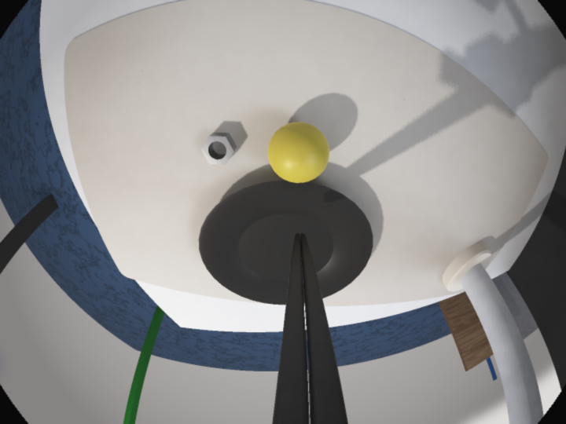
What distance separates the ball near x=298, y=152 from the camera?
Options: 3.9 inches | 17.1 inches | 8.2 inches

3.9 inches

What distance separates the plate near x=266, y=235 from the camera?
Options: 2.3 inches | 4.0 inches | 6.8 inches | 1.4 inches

6.8 inches

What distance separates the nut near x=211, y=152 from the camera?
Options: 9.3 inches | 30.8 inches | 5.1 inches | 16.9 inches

5.1 inches

